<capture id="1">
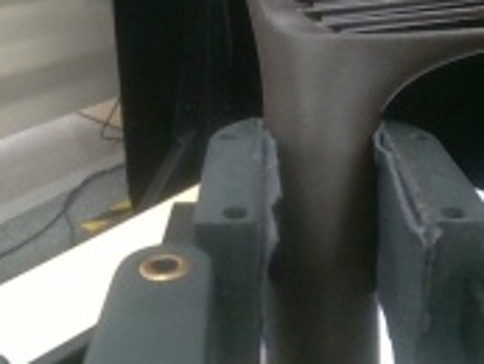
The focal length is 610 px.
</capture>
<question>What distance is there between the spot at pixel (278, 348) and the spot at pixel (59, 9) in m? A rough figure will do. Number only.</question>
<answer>1.5</answer>
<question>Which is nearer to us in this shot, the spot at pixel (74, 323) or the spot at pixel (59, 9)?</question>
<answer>spot at pixel (74, 323)</answer>
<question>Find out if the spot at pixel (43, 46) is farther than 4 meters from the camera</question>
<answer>no</answer>
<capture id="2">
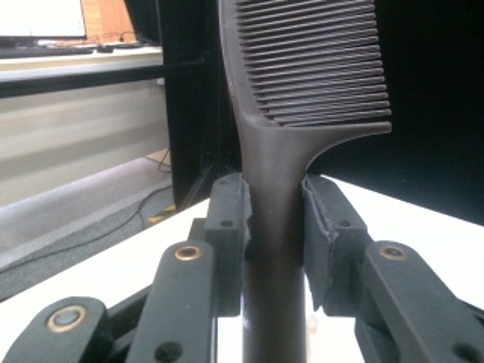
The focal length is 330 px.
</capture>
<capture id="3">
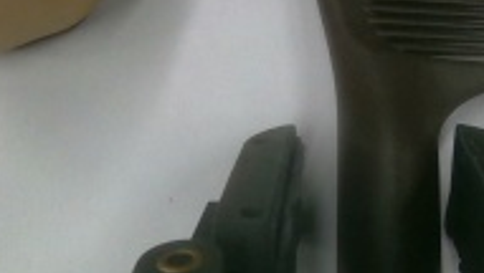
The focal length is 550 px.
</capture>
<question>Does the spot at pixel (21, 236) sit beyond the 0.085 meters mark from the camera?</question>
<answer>yes</answer>
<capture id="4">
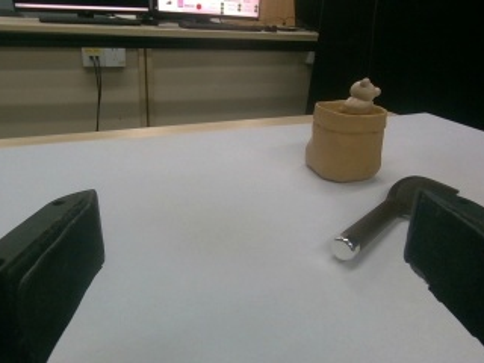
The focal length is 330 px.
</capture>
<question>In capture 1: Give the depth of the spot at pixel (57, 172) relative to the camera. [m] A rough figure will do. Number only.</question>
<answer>1.8</answer>
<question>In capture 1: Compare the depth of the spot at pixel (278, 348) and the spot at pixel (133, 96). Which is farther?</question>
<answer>spot at pixel (133, 96)</answer>
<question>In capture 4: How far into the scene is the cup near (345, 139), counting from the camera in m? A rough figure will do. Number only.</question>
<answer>0.3</answer>
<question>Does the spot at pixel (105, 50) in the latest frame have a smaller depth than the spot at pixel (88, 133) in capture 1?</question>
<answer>yes</answer>
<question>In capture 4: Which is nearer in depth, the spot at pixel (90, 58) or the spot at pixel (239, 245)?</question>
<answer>spot at pixel (239, 245)</answer>
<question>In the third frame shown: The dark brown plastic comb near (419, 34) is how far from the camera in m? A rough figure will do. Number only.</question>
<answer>0.1</answer>
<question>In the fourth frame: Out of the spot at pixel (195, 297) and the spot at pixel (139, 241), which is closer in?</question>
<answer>spot at pixel (195, 297)</answer>
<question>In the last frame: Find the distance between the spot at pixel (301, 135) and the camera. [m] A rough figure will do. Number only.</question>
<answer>0.5</answer>
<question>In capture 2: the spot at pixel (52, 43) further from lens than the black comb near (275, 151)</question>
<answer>yes</answer>
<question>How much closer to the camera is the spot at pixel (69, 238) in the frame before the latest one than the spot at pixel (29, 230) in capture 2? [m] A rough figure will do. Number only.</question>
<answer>1.3</answer>
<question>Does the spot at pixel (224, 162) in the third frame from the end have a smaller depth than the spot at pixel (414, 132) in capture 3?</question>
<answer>no</answer>
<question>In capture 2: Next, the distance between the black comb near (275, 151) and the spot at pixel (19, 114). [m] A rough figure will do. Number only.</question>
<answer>1.3</answer>
